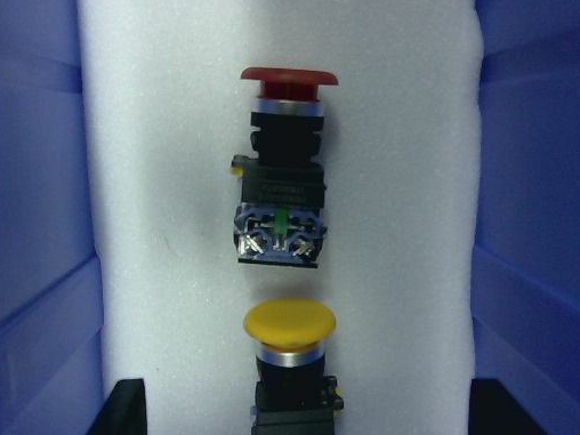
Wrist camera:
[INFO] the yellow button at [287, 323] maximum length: 0.037 metres
